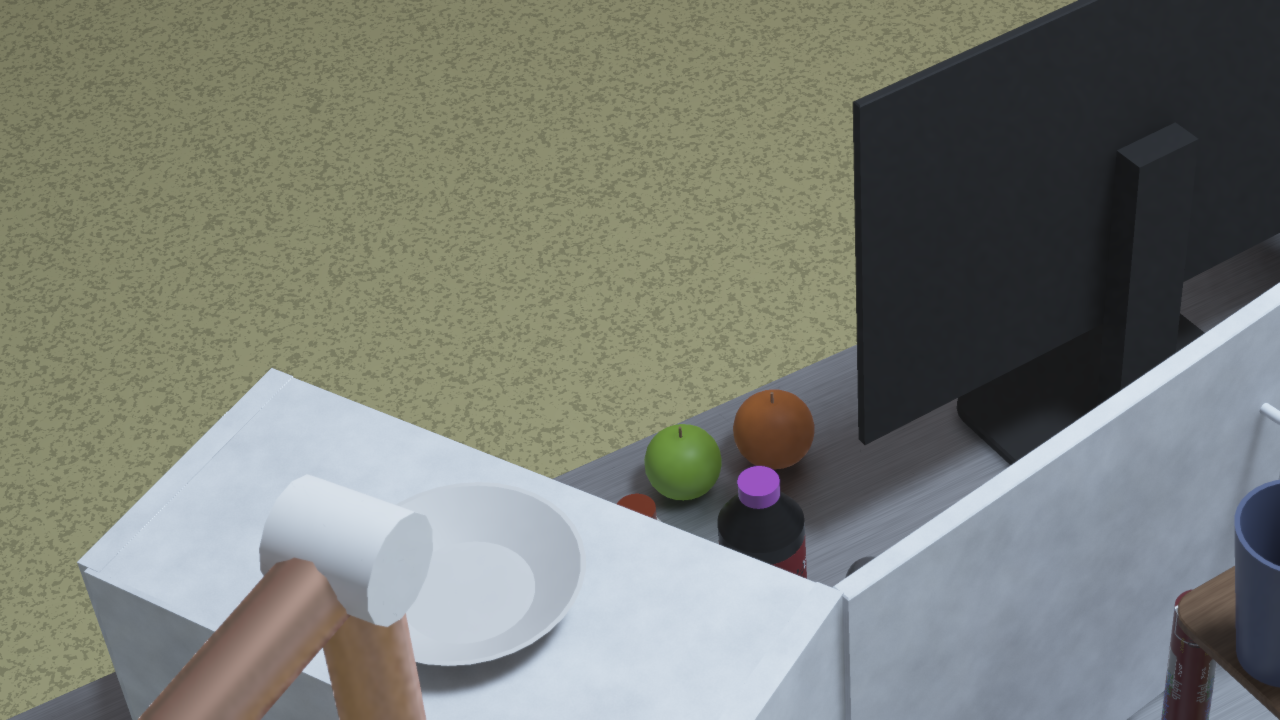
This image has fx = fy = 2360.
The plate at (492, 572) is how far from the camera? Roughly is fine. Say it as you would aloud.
One hundred thirty-eight centimetres.

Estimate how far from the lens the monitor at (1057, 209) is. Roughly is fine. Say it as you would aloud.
One hundred seventy-one centimetres.

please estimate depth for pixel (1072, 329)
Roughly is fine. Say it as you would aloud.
One hundred eighty centimetres.

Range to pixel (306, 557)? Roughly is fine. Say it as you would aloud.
One hundred four centimetres.

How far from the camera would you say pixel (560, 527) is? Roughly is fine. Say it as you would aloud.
One hundred thirty-eight centimetres.

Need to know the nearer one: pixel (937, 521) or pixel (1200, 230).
Pixel (937, 521).

